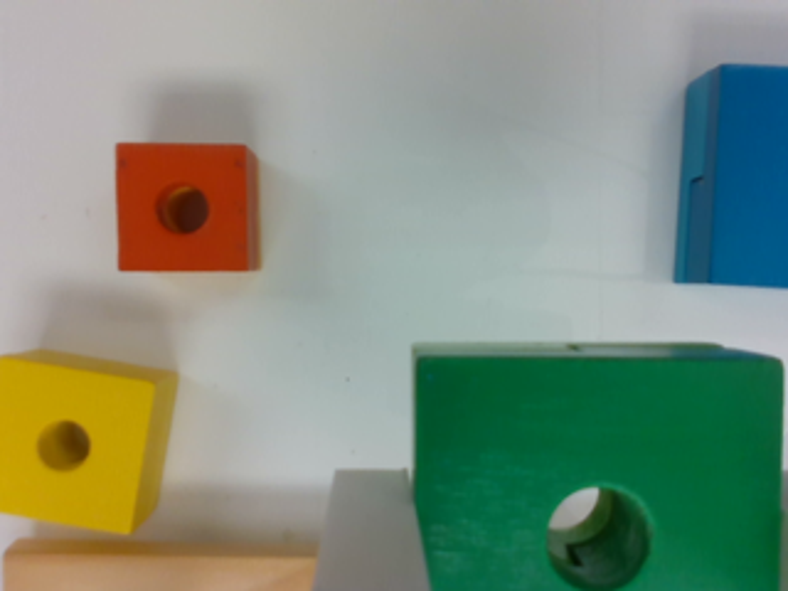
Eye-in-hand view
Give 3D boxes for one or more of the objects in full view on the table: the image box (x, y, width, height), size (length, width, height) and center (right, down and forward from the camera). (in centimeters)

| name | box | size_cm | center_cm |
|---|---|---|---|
| red wooden block | [116, 143, 145, 128] | [4.1, 3.9, 2.9] | [-6.6, -2.8, 25.1] |

